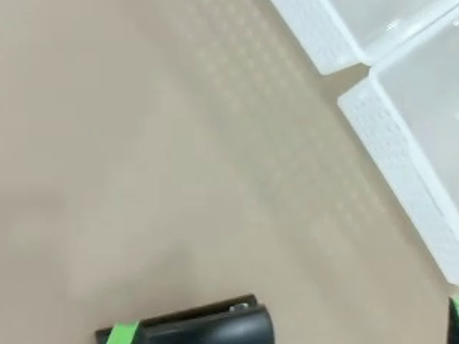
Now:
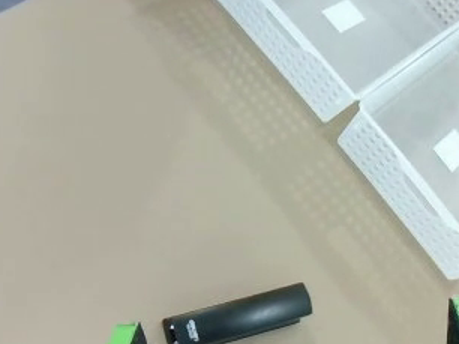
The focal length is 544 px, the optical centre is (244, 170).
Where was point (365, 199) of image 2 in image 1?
[362, 178]
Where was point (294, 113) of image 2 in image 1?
[286, 61]
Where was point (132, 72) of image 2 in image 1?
[76, 2]
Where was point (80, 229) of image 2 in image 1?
out of view
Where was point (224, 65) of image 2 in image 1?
out of view
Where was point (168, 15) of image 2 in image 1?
out of view
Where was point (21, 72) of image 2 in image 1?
out of view
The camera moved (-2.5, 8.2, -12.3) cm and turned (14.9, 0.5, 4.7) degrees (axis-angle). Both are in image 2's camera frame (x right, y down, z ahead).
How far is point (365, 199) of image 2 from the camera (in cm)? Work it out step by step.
In image 1: (362, 178)
Lens distortion: small
Corrected for the turn = (362, 178) rotated by (-14.9, -0.5, -4.7) degrees = (367, 313)
Shift in y = 313 - 199 = 114 px
Pixels from centre = 313 - 170 = 143 px
Depth = (focal length · move down - pixels from centre · move ahead) / shift = (544 · 8.2 - 143 · (-12.3)) / 114 = (4460.8 - (-1758.9)) / 114 = 6219.7 / 114 = 54.6 cm
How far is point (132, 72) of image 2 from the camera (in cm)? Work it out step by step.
In image 1: (76, 2)
Lens distortion: too large to triangulate
Estimated depth ≈ 52.0 cm
